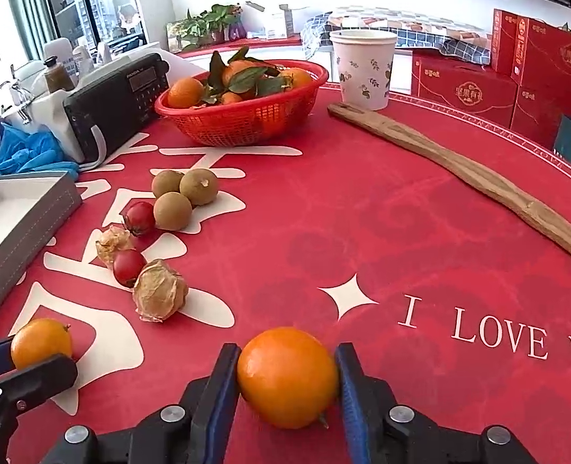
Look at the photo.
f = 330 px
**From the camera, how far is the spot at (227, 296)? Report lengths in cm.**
The spot at (227, 296) sits about 16.5 cm away.

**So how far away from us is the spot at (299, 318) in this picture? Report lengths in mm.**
Somewhere near 150 mm.

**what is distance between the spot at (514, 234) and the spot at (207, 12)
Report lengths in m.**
About 2.011 m, straight-line.

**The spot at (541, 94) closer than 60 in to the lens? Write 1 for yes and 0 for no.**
1

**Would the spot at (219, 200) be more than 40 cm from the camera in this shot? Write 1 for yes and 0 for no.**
0

